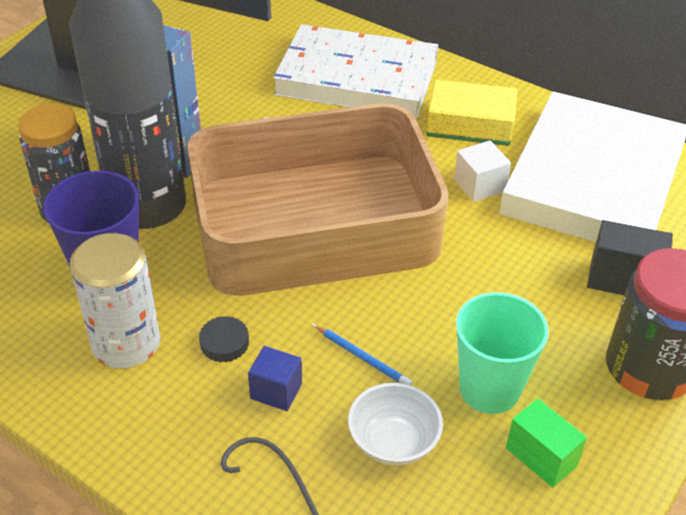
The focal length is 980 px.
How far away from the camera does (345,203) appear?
109.3 centimetres

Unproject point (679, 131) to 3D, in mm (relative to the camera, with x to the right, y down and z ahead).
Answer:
(385, -144, 1142)

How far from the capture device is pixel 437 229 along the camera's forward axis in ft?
3.286

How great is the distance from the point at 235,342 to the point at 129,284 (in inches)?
5.19

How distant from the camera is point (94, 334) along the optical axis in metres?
0.899

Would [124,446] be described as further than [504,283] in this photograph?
No

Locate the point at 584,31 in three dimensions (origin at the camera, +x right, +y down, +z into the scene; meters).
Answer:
(0.330, -0.309, 1.358)

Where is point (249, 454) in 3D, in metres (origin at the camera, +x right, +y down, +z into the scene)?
(-0.082, 0.173, 0.866)

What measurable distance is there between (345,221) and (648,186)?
32.9 cm

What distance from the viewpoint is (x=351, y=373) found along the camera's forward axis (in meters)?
0.931

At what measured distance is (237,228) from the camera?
41.84 inches

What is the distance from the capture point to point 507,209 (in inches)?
42.49

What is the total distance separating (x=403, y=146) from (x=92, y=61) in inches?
14.62

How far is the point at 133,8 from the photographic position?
2.945 ft

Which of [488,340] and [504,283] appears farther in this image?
[504,283]

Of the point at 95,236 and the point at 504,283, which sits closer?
the point at 95,236

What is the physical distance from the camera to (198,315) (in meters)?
0.979

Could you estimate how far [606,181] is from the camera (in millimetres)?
1079

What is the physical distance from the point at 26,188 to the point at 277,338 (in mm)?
367

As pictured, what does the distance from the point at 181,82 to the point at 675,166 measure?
548mm

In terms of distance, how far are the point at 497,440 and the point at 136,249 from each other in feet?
1.192
